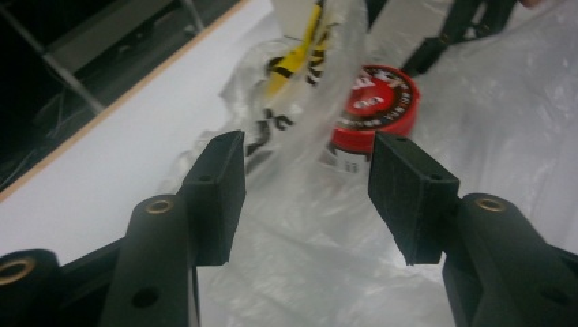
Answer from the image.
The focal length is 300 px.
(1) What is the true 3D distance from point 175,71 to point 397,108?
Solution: around 33.3 cm
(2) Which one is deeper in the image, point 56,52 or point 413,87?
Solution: point 56,52
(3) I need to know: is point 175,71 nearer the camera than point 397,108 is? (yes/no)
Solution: no
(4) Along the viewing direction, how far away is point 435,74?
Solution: around 29.4 cm
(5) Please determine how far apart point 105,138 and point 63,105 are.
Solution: around 168.1 cm
